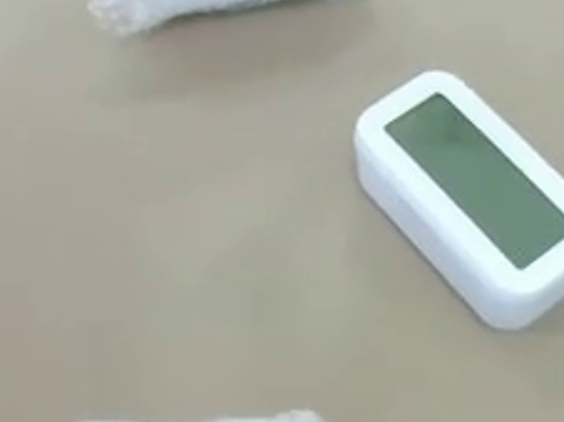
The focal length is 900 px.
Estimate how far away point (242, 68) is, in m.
0.547
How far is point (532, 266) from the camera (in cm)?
42.2
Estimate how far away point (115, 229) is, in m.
0.514
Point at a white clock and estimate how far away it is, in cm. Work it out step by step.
Location: (493, 217)
Edge pixels: (420, 249), (525, 143)
Size in the image = √((525 - 420)² + (249 - 143)²) = 149 px
Actual size ≈ 7.9 cm
Depth = focal length · actual size / size in the image = 900 · 7.9 / 149 = 47.7 cm
